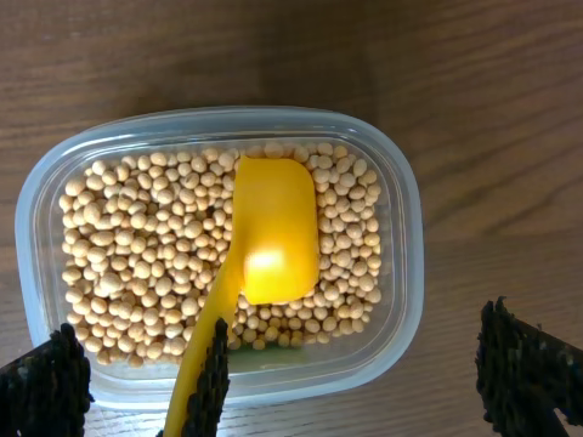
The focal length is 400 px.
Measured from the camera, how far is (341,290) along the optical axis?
177 millimetres

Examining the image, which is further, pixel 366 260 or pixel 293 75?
pixel 293 75

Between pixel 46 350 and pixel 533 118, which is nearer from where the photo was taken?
pixel 46 350

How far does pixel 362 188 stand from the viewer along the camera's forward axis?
6.69 inches

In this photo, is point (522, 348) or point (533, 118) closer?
point (522, 348)

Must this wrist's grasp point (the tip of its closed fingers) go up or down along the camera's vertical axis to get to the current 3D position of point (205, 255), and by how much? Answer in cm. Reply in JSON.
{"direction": "up", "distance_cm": 1.9}

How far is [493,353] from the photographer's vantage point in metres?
0.087

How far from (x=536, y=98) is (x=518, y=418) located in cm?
21.2

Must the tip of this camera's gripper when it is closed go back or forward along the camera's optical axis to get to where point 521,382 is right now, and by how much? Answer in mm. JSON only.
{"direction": "back", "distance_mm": 19}

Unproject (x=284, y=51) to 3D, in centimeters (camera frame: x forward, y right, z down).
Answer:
(21.5, -0.4, -9.1)

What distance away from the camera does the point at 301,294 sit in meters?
0.160

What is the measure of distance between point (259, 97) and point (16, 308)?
0.596ft

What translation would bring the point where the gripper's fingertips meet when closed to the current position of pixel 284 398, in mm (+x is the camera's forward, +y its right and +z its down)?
(70, 2, 41)

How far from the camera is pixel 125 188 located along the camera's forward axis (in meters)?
0.157

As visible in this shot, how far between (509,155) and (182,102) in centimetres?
18.9

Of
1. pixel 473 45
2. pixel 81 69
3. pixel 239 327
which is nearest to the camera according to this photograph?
pixel 239 327

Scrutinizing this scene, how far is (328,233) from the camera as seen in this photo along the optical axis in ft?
0.567

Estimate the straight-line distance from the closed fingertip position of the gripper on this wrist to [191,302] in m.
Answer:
0.082

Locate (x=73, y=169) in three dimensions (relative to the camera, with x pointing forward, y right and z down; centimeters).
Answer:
(14.9, -8.5, -1.9)

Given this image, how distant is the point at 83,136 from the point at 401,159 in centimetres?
12.1

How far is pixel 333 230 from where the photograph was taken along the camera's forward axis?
17.3 cm

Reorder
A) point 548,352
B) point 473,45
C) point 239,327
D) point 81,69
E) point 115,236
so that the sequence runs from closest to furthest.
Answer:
1. point 548,352
2. point 115,236
3. point 239,327
4. point 81,69
5. point 473,45

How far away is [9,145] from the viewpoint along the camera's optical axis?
20.4 centimetres

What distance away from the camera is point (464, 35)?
0.738ft

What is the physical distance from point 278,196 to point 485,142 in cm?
14.5

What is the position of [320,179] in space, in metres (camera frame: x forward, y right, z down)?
(0.166, 0.012, -0.017)
